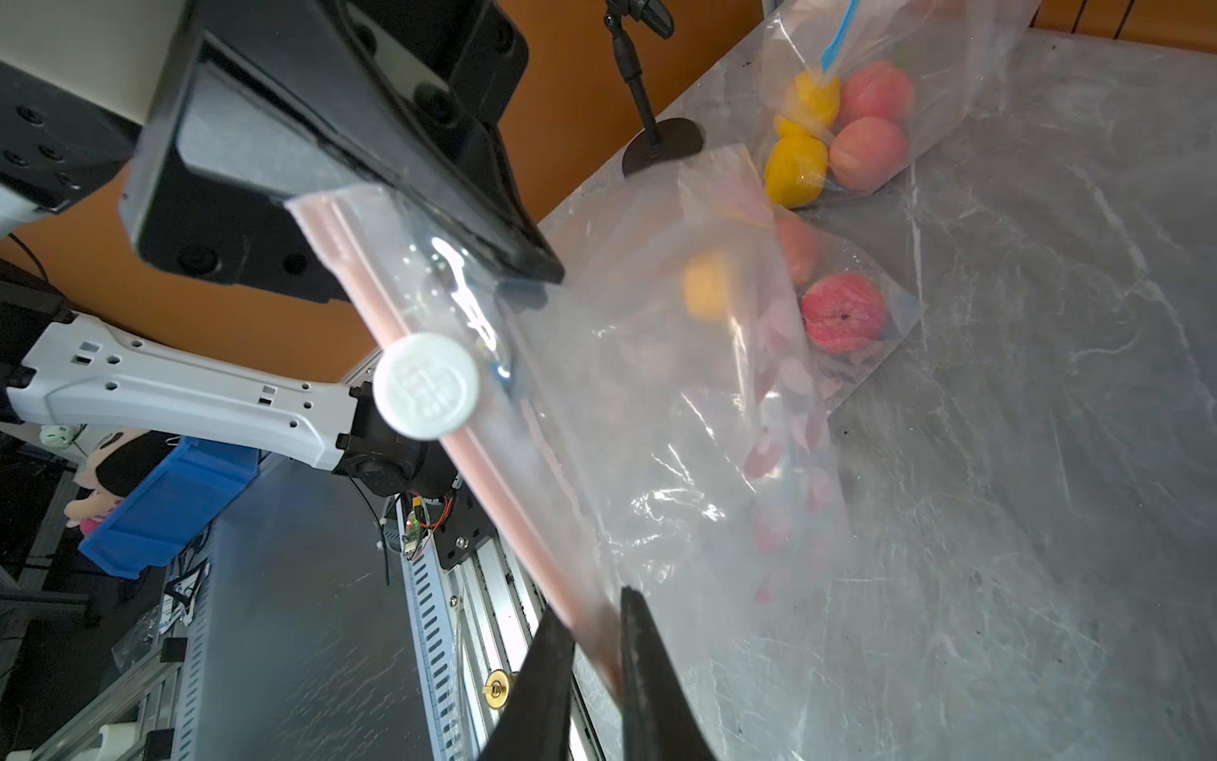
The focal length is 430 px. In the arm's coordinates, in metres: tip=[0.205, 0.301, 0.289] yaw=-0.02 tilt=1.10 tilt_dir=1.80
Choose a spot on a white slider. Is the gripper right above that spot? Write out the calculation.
White slider: pixel (428, 387)
Going straight down, the gripper lands at: (597, 615)
Offset right in the image ≈ 0.001 m
Offset up in the image ≈ 0.022 m
Image right, in the arm's axes = (cos(yaw), sin(yaw)) = (cos(-0.02), sin(-0.02)) = (1.000, -0.020)
Image up, in the arm's axes = (-sin(yaw), cos(yaw)) = (0.020, 1.000)
Move = offset right × image right + offset up × image up = 0.001 × (1.000, -0.020) + 0.022 × (0.020, 1.000) = (0.001, 0.022) m
Target = tip + move = (0.205, 0.301) + (0.001, 0.022) = (0.206, 0.323) m
Length of the move = √(0.001² + 0.022²) = 0.022 m
Lined up (within 0.02 m)? 0.022 ≥ 0.02, so no
